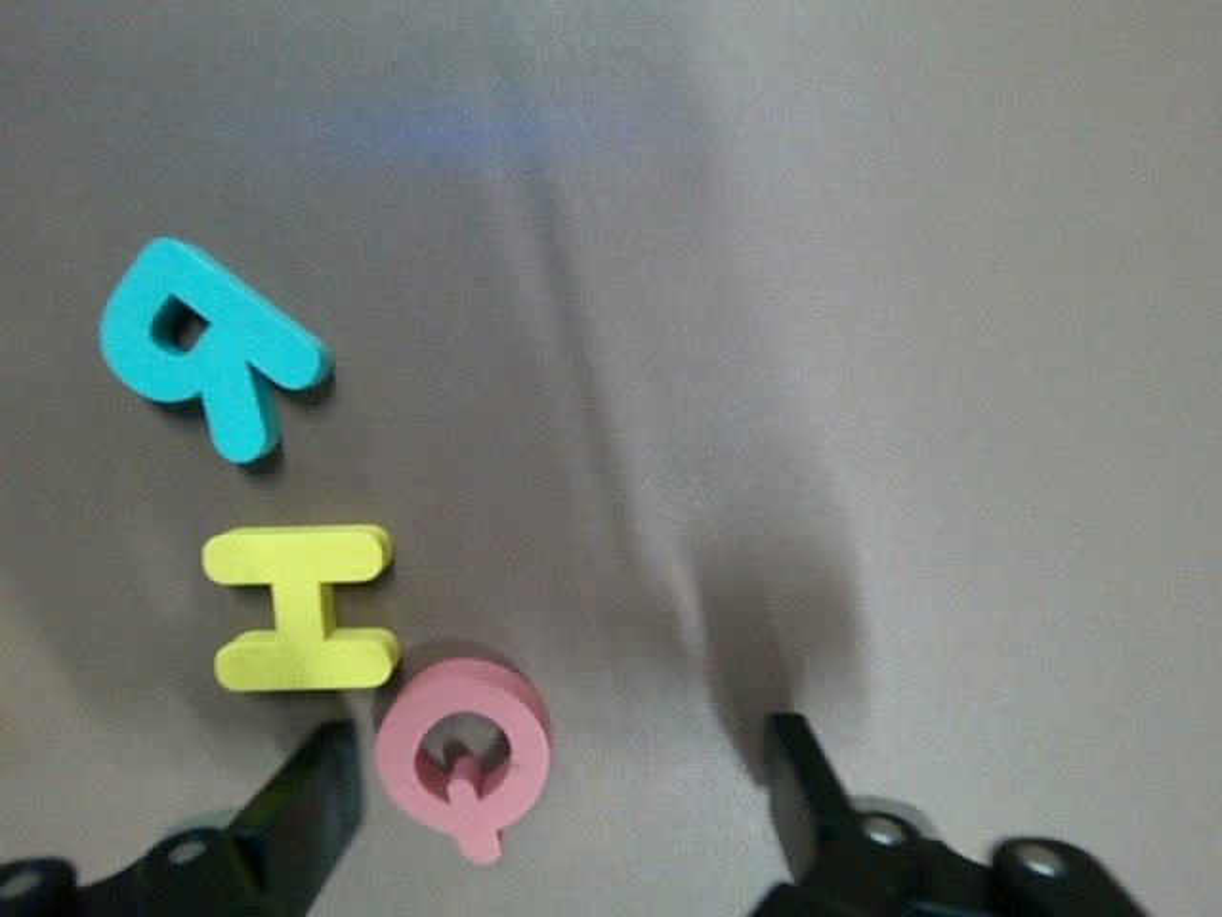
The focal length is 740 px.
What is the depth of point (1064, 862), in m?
0.095
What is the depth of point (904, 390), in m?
0.139
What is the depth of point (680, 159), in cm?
13.1
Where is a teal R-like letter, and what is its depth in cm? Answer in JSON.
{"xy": [249, 348], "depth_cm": 12.4}
